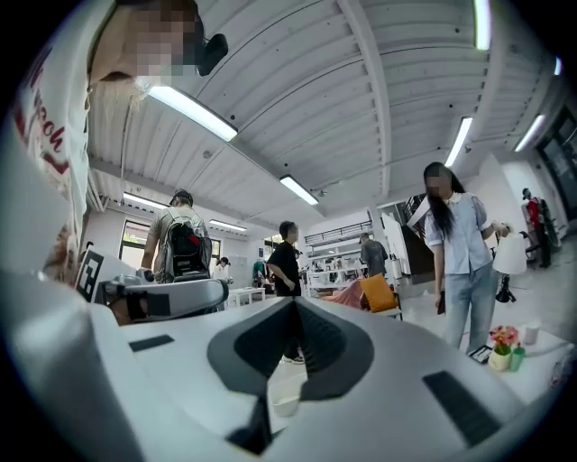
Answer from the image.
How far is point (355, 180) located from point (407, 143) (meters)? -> 1.353 meters
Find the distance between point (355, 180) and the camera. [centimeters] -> 289.7 centimeters
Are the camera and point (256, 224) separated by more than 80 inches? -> Yes
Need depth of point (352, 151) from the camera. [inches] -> 81.4 inches
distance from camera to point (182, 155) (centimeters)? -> 172.6 centimeters
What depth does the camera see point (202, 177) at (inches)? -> 90.9 inches
